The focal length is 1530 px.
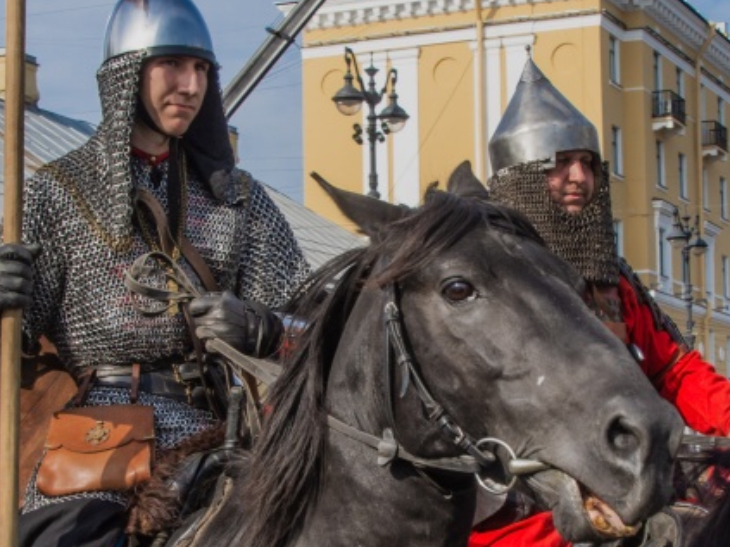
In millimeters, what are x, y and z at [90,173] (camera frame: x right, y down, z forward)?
(-782, -283, 4415)

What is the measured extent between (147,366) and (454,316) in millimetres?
1516

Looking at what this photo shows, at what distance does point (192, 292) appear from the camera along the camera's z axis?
4.14 metres

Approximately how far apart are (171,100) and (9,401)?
0.99 metres

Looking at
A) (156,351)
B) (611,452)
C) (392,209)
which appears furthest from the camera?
(156,351)

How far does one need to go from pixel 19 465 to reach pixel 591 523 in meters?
1.99

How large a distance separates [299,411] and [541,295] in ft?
2.34

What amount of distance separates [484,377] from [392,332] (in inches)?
10.4

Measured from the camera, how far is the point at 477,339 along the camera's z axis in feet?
9.58

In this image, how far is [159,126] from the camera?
4.39 m

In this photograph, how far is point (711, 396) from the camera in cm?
492

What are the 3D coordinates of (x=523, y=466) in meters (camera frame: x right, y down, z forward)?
(0.29, 0.35, 2.75)

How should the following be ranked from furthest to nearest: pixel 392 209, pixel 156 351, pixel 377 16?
pixel 377 16 > pixel 156 351 > pixel 392 209

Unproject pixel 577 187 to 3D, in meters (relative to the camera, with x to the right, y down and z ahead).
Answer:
(0.69, -0.28, 5.03)

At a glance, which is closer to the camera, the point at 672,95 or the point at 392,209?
the point at 392,209

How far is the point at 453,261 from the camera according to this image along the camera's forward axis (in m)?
3.00

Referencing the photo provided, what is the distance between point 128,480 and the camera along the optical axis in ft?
13.0

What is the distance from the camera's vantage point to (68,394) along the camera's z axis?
445 cm

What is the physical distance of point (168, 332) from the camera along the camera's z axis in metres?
4.19

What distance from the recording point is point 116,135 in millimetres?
4315

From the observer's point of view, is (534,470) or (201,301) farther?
(201,301)

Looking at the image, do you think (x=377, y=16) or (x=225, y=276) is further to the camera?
(x=377, y=16)

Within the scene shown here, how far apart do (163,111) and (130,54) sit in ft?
0.58
